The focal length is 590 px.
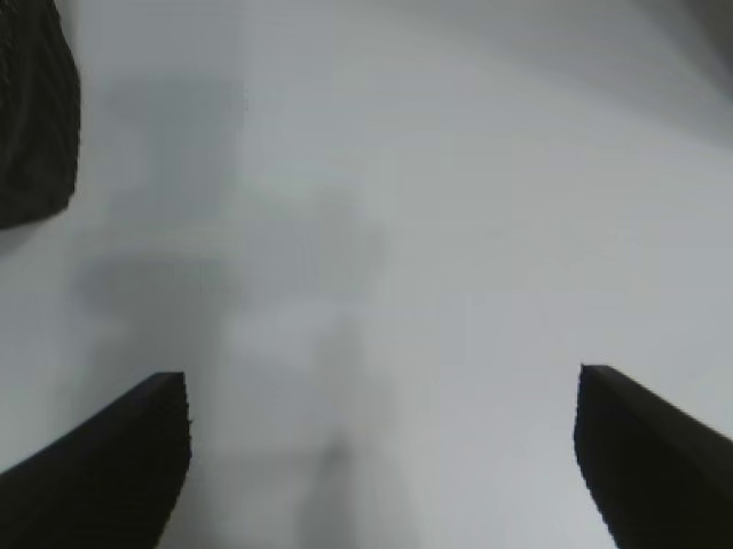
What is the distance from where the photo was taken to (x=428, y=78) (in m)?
0.44

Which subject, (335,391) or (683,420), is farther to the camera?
(335,391)

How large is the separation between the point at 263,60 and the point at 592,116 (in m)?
0.25

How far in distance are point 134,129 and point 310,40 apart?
148 millimetres

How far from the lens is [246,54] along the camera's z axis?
0.45 m

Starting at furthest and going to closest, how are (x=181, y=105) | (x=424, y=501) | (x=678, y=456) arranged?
1. (x=181, y=105)
2. (x=424, y=501)
3. (x=678, y=456)

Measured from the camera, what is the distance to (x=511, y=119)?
42.7cm

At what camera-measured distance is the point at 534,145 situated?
1.366 feet

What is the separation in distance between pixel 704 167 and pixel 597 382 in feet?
1.19

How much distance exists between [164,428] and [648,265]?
0.34 meters

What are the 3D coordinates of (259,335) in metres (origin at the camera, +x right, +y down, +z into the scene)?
(-0.067, 0.045, 0.356)

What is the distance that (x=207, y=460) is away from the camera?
32.4 centimetres

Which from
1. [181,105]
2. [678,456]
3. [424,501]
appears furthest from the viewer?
[181,105]

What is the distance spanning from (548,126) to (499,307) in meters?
0.15

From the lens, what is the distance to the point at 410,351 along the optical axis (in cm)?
35.0

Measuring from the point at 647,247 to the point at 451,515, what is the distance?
0.21 meters

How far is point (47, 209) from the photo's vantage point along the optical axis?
376 millimetres

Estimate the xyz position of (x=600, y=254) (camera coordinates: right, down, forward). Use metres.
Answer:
(0.147, -0.005, 0.378)

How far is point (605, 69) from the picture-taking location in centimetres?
44.9

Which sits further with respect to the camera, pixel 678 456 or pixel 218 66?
pixel 218 66

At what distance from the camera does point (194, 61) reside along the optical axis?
1.470 feet

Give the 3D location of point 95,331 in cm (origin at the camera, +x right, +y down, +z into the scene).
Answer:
(-16.6, 4.2, 35.7)

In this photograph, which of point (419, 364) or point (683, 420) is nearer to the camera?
point (683, 420)
